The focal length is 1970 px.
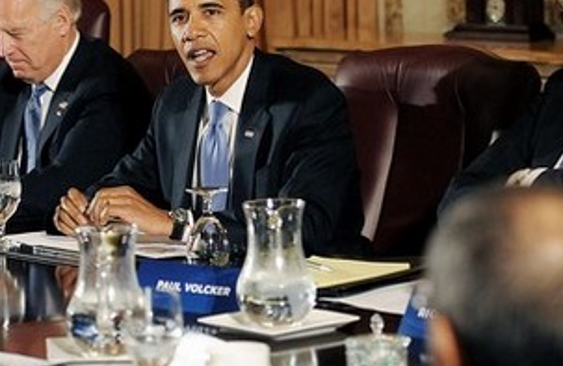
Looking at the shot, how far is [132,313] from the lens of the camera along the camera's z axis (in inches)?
105

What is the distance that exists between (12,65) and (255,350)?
2657mm

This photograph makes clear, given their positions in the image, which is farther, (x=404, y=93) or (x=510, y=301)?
(x=404, y=93)

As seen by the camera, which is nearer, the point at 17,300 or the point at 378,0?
the point at 17,300

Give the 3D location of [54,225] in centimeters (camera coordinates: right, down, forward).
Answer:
(-50, 9, 435)

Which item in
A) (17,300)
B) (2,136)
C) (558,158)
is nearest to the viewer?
(17,300)

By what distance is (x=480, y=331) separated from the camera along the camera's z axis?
1.67 m

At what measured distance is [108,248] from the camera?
9.01ft

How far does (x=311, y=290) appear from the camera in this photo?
3082 mm

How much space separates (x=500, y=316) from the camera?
1656 mm

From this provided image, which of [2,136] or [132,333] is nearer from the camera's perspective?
[132,333]

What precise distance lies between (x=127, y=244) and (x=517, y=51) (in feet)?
11.7

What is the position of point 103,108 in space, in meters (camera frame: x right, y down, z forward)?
(-0.45, -0.19, 4.99)

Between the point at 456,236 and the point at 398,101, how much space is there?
3148 mm

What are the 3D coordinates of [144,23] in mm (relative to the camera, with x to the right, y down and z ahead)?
(-558, -649, 7985)

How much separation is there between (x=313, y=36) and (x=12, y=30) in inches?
93.7

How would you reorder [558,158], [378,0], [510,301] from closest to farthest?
1. [510,301]
2. [558,158]
3. [378,0]

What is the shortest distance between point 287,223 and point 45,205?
186 cm

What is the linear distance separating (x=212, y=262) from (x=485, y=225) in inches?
76.1

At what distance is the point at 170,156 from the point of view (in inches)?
182

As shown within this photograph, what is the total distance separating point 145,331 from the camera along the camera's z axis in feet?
8.43

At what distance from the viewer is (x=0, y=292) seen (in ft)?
11.6

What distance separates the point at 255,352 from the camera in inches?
100
